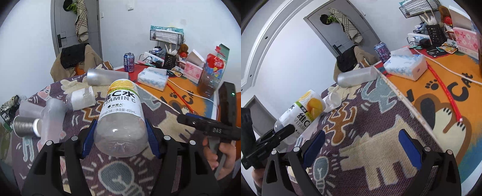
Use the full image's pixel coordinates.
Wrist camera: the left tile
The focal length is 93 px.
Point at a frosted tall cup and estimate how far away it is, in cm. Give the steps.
Pixel: (105, 76)
Edge pixels: (86, 77), (128, 77)
Apparent size = 128 − 86 = 42 px
Actual size ≈ 18.8 cm
Depth = focal length × actual size ÷ apparent size = 93 × 18.8 ÷ 42 = 41.6 cm
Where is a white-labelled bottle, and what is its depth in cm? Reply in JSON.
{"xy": [82, 100], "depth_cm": 28.9}
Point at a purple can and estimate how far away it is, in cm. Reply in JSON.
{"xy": [129, 62], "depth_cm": 51.0}
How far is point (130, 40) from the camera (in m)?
1.03
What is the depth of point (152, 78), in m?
0.40
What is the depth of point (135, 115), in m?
0.11
